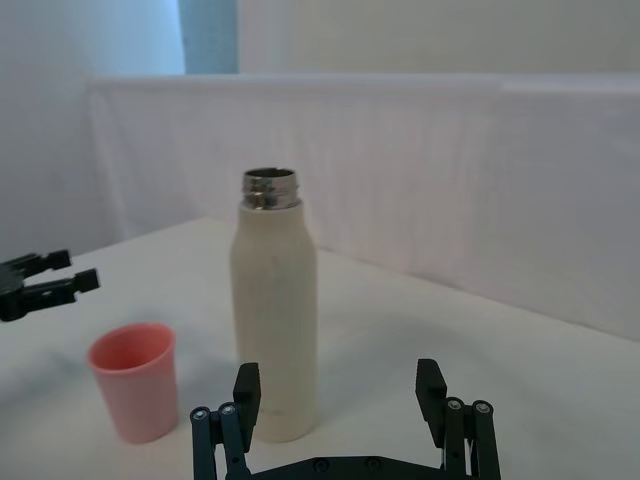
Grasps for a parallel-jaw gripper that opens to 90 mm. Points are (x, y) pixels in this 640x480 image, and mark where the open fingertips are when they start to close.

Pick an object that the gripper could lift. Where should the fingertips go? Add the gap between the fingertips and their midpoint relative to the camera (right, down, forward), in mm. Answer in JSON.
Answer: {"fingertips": [[78, 391], [191, 357]], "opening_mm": 89, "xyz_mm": [-157, 108, 332]}

